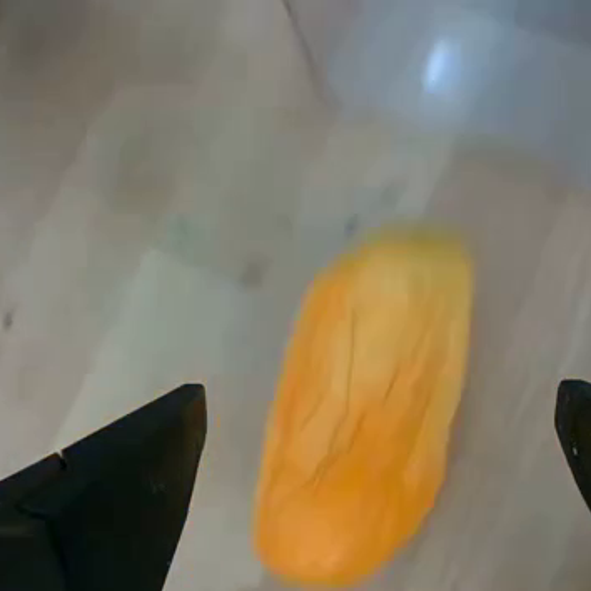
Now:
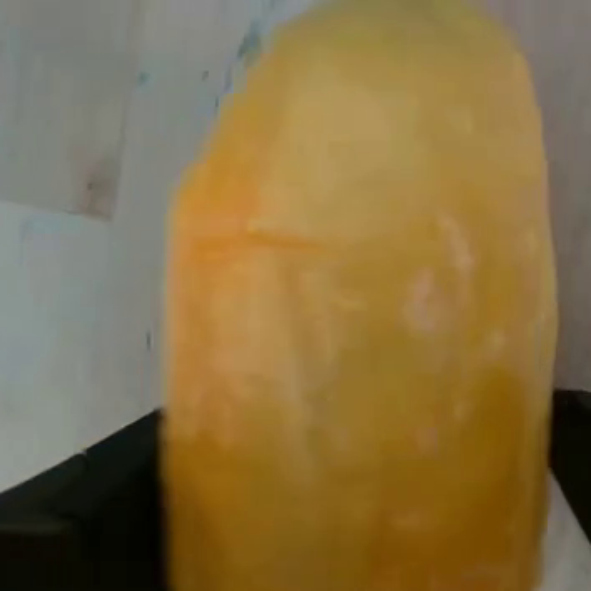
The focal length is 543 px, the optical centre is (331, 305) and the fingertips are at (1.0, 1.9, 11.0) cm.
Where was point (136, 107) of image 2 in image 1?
[284, 237]
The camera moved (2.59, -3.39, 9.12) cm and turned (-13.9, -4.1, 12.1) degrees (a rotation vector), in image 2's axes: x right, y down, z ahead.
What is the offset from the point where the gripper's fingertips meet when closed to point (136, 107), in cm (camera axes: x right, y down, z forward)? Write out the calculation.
In image 1: (284, 237)
Lens distortion: small
With the camera's turn undone = (284, 237) rotated by (13.9, 4.1, -12.1) degrees = (293, 106)
Disparity in x = 293 − 136 = 157 px
Pixels from centre = 293 − 331 = -38 px
Depth = (focal length × move right − pixels from centre × move ahead) ÷ disparity = (543 × 2.59 − (-38) × 9.12) ÷ 157 = (1406.37 − (-346.56)) ÷ 157 = 1752.93 ÷ 157 = 11.2 cm
Right of the camera = (x − centre x) × depth ÷ focal length = (136 − 331) × 11.2 ÷ 543 = -4.0 cm
Down from the camera = (y − centre y) × depth ÷ focal length = (107 − 305) × 11.2 ÷ 543 = -4.1 cm
From the fingertips = (right, down, depth) − fingertips = (-4.0, -4.1, 11.2) − (1.0, 1.9, 11.0) = (-5.0, -6.0, 0.2) cm
Is that point where the fingertips would close? no
